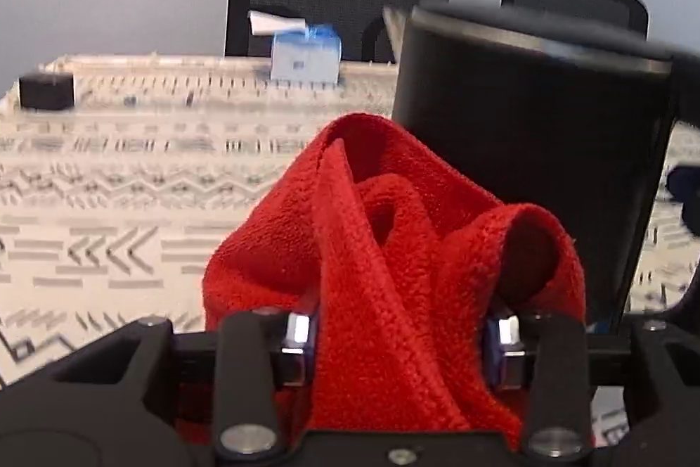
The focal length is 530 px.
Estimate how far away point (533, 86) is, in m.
0.159
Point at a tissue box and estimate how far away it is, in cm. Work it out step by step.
Location: (307, 55)
Endpoints: (271, 53), (340, 55)
Apparent size = sqrt((340 - 271)^2 + (55 - 53)^2) = 69 px
Real size ≈ 9.9 cm
Depth = focal length * real size / apparent size = 530 * 9.9 / 69 = 76.0 cm
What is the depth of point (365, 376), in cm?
9.1
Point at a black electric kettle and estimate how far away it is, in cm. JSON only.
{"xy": [556, 112], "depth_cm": 16.0}
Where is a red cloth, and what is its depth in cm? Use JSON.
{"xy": [436, 249], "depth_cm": 11.4}
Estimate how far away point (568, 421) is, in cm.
6.2
